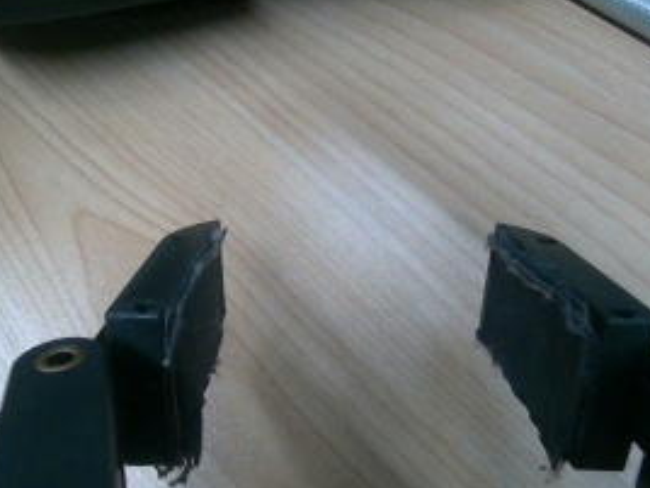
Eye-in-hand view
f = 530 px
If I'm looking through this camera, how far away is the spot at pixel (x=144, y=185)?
Somewhere near 0.140m.
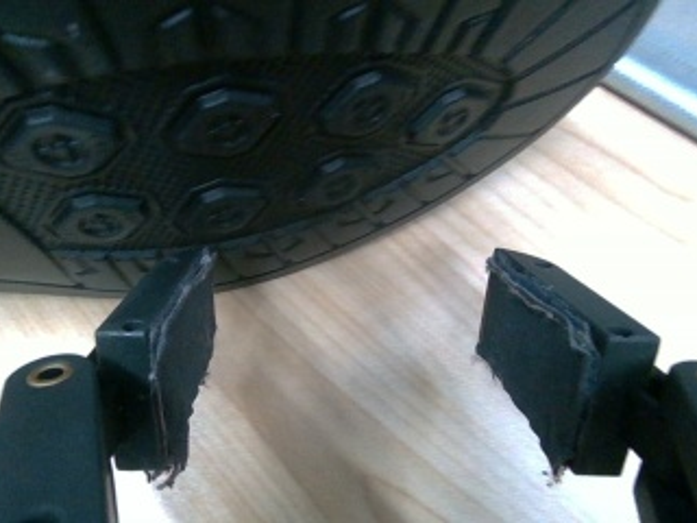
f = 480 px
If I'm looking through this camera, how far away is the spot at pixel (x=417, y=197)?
Somewhere near 0.124m.
